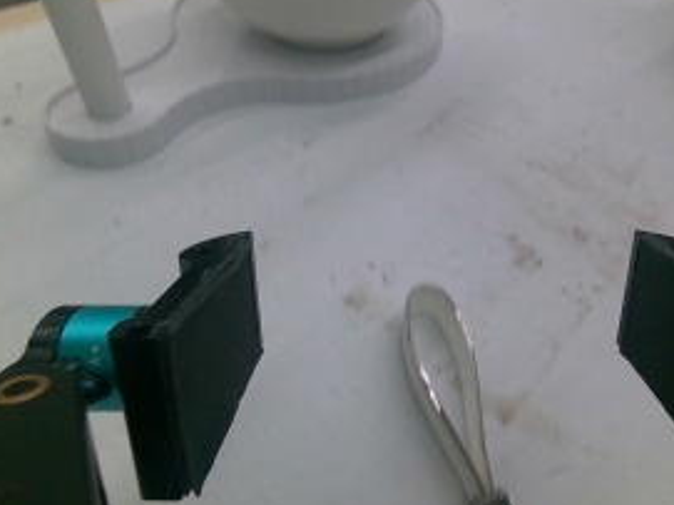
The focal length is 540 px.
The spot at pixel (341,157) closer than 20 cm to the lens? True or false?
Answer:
False
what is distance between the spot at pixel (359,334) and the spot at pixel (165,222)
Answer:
The spot at pixel (359,334) and the spot at pixel (165,222) are 9.9 cm apart.
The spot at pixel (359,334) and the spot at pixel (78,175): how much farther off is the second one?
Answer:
The range offset of the spot at pixel (78,175) beyond the spot at pixel (359,334) is 6.0 cm.
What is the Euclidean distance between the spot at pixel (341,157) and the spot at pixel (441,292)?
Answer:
distance from the spot at pixel (341,157) to the spot at pixel (441,292) is roughly 9.3 cm
